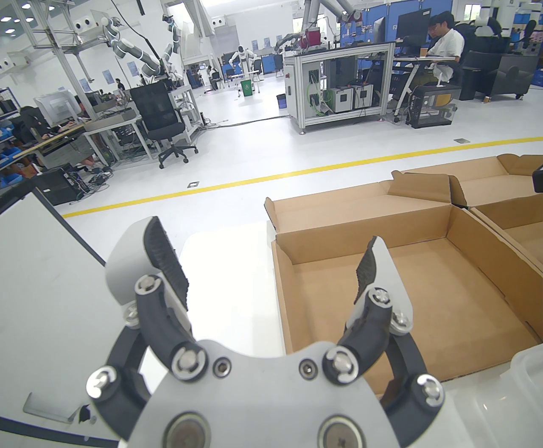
Seen from the camera, the spot at (427, 102) lies at a depth of 238 cm.
Seen from the camera, the spot at (192, 217) lies at a depth of 187 cm.
Seen from the camera, the spot at (263, 64) lies at a depth of 554 cm.
Seen from the camera, the spot at (179, 196) lies at a depth of 220 cm.
Seen from the camera, the spot at (93, 230) lies at a depth of 200 cm.
